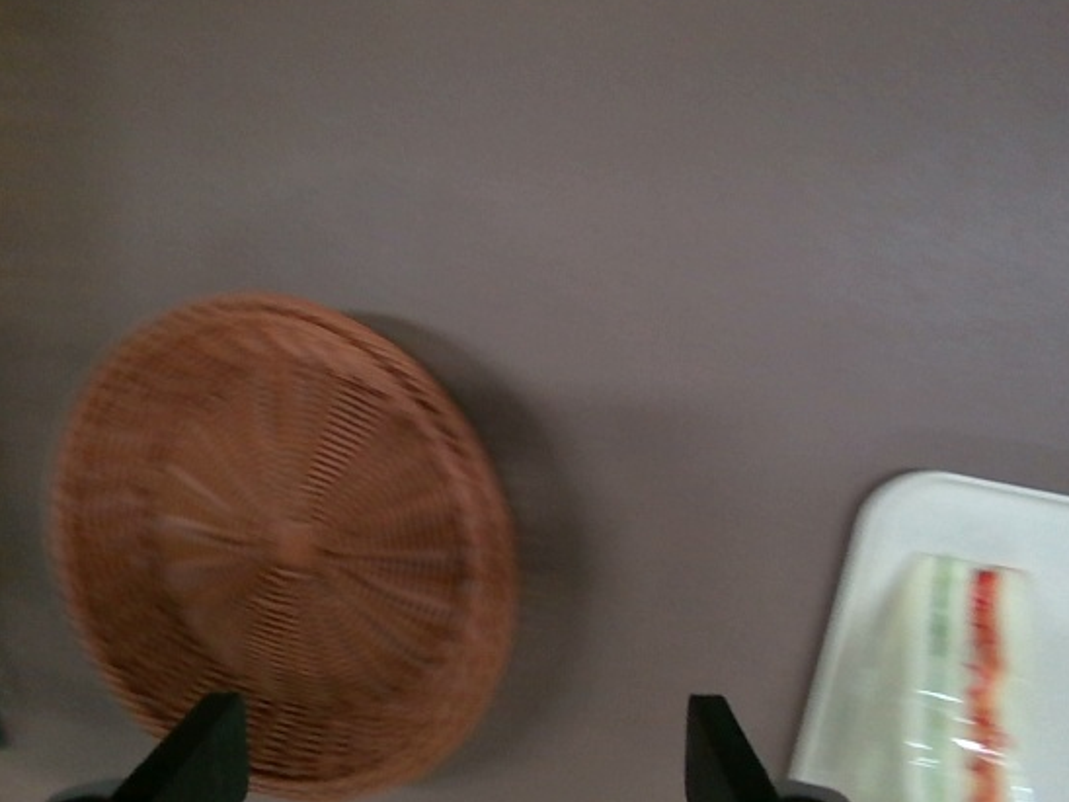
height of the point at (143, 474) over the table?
1.8 centimetres
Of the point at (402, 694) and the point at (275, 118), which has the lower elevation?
The point at (275, 118)
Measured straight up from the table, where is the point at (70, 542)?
5.0 centimetres
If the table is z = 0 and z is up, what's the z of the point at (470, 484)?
4.9 centimetres
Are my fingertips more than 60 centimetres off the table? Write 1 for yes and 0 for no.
0
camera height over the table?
40.1 centimetres
